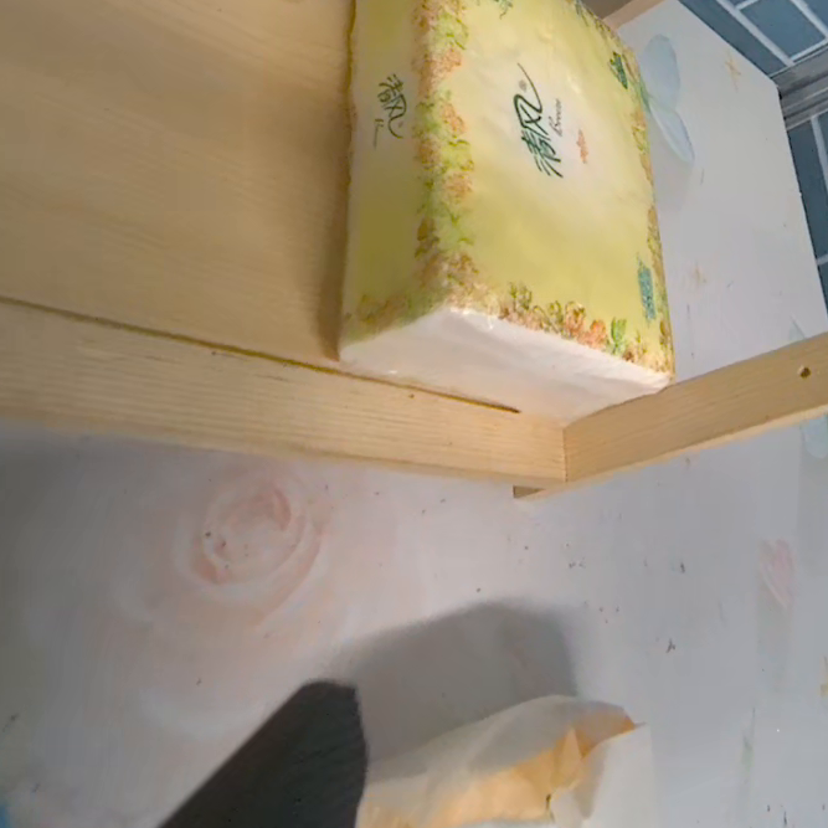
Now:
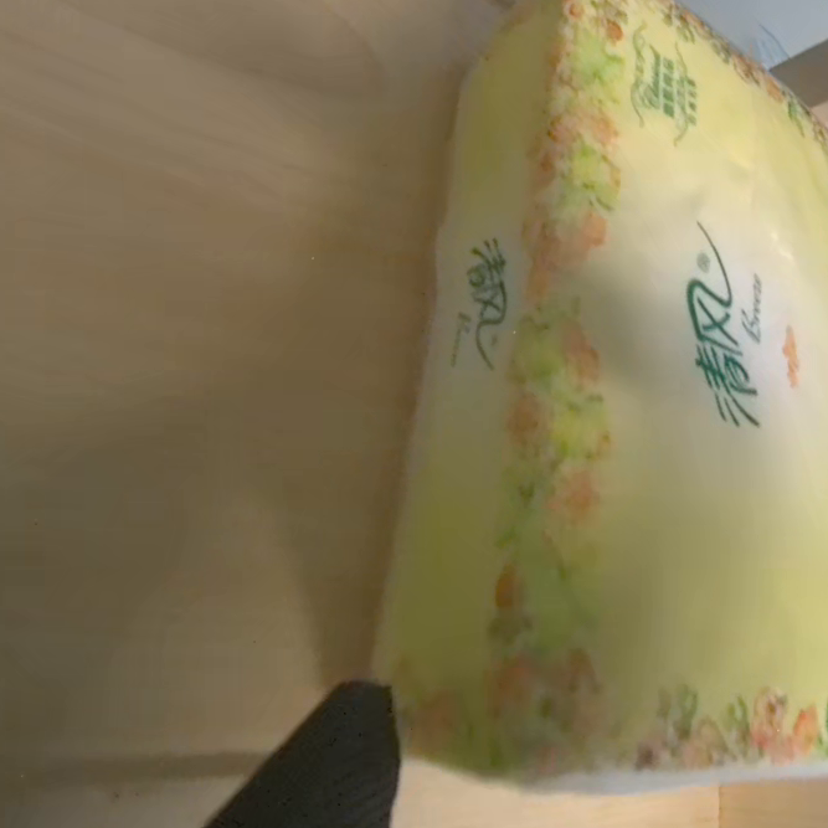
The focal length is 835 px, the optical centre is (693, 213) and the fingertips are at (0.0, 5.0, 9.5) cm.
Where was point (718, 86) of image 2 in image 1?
out of view
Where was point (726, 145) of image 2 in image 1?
[534, 22]
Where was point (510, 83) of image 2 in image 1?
out of view
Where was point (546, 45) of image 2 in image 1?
out of view
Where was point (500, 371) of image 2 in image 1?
[406, 136]
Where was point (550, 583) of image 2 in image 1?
[446, 222]
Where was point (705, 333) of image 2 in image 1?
[526, 124]
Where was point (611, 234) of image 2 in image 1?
[465, 61]
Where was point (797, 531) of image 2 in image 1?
[589, 236]
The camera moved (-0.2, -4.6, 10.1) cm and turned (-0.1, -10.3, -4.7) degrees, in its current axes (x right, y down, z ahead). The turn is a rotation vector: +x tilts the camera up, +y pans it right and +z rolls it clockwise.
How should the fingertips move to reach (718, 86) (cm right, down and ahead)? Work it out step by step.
In image 1: out of view, so can't triangulate
Estimated depth ≈ 16.4 cm
Right of the camera ≈ 0.5 cm
Down from the camera ≈ -2.3 cm
From the fingertips = (right, down, depth) - fingertips = (0.5, -2.3, 16.4) - (0.0, 5.0, 9.5) = (0.5, -7.3, 6.9) cm
Would the fingertips close on that exact spot? no
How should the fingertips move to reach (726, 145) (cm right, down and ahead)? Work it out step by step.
In image 1: (534, 22)
Lens distortion: small, but non-square pixels can throw off triangulation
Estimated depth ≈ 15.9 cm
Right of the camera = (x - centre x) * depth / focal length = (726 - 693) * 15.9 / 835 = 0.6 cm
Down from the camera = (y - centre y) * depth / focal length = (145 - 213) * 15.9 / 835 = -1.3 cm
From the fingertips = (right, down, depth) - fingertips = (0.6, -1.3, 15.9) - (0.0, 5.0, 9.5) = (0.6, -6.3, 6.4) cm
Would the fingertips close on that exact spot? no
